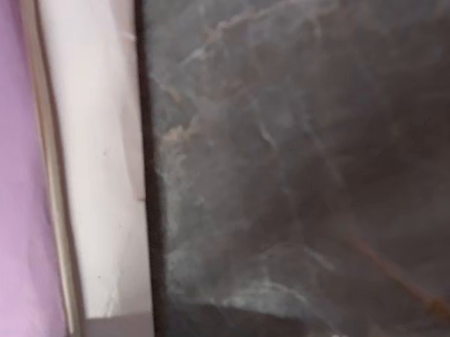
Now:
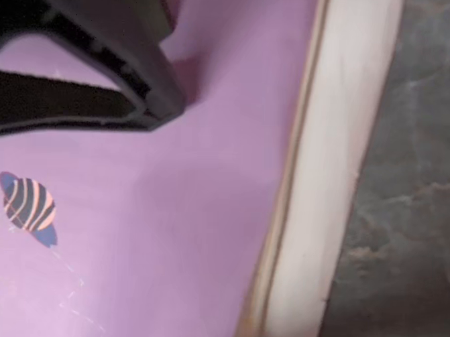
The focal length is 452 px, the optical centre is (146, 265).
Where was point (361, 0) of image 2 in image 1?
out of view
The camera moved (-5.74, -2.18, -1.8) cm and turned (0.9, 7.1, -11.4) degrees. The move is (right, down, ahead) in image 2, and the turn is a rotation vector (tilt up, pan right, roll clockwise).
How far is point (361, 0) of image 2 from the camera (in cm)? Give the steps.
Same point in image 1: out of view, so can't triangulate
Depth by eye ≈ 11.0 cm
